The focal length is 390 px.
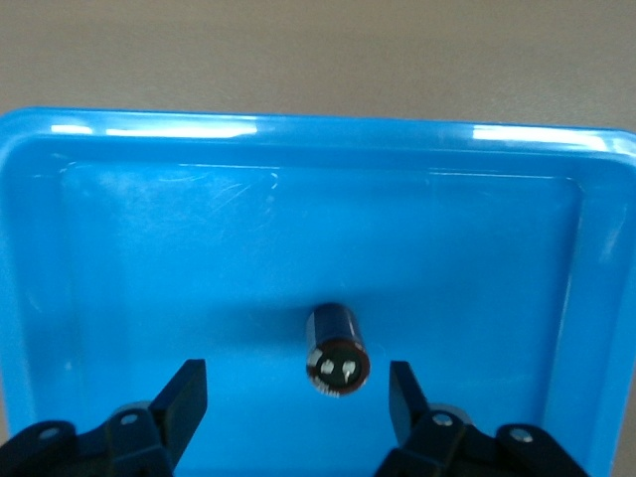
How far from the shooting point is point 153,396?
23.2 cm

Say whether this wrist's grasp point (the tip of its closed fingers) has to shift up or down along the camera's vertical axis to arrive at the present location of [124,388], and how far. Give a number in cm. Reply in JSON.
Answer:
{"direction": "down", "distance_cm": 2.5}

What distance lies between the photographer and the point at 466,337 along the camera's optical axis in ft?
0.77

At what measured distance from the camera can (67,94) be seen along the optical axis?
194mm

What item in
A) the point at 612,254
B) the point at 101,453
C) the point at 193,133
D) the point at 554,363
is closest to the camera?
the point at 101,453

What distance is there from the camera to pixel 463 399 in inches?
9.54

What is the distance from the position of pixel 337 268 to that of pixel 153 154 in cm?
11.4

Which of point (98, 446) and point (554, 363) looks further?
point (554, 363)

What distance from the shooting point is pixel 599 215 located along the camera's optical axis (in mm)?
210

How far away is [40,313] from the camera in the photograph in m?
0.20

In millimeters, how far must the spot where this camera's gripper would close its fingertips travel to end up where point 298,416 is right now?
89

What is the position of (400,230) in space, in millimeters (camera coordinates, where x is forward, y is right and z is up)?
(217, 45, 7)

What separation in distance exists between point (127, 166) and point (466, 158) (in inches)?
6.85

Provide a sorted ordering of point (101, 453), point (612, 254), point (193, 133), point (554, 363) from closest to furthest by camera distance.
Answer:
point (101, 453) → point (193, 133) → point (612, 254) → point (554, 363)

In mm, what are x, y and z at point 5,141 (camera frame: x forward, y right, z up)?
(168, -139, 44)

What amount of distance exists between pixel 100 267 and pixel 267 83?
0.14m

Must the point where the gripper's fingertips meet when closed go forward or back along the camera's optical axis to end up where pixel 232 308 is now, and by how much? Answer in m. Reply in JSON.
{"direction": "forward", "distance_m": 0.058}

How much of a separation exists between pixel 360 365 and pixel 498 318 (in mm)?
105

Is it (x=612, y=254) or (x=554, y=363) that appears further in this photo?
(x=554, y=363)

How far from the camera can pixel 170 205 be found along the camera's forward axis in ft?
0.68

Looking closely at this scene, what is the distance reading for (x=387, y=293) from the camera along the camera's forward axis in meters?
0.23

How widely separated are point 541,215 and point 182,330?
0.22 metres

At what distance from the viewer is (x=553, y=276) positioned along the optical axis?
0.23 metres

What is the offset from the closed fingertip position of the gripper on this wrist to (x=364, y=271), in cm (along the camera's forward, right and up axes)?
(5.7, 3.5, 4.6)

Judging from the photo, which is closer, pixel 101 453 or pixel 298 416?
pixel 101 453

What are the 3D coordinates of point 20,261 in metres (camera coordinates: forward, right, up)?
(0.187, -0.148, -0.009)

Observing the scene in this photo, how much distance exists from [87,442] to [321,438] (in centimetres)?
16.7
